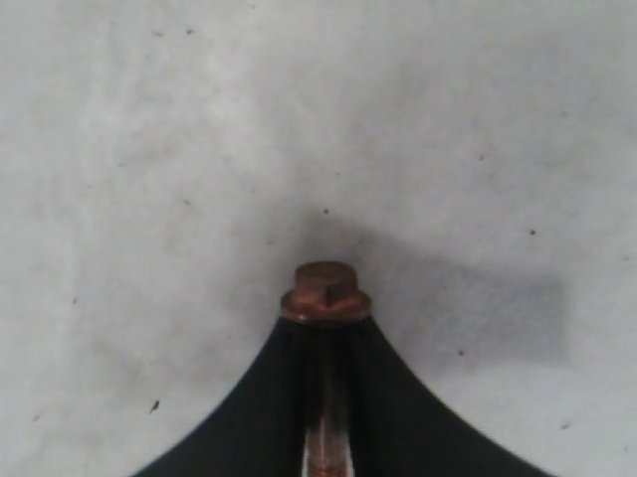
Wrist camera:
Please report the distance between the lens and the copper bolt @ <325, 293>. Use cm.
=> 10.6 cm
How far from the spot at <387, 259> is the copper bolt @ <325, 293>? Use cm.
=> 2.4 cm
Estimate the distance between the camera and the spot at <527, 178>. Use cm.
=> 12.1 cm
